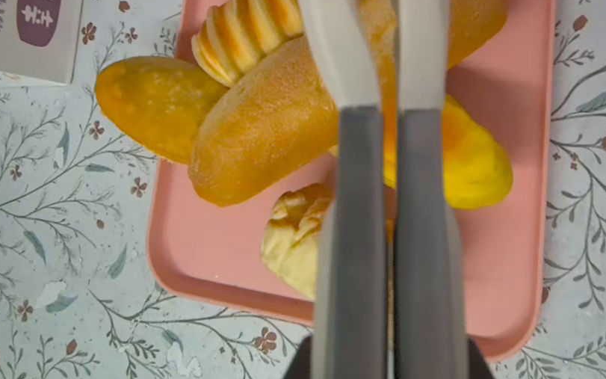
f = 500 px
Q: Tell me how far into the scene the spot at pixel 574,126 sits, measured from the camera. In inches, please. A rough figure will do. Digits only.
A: 11
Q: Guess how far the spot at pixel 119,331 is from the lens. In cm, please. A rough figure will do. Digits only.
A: 42
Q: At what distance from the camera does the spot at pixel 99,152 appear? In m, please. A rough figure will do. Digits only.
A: 0.43
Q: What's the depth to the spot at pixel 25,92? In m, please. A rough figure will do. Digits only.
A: 0.47
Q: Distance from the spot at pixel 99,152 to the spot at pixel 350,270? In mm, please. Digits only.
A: 395
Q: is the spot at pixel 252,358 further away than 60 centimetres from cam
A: no
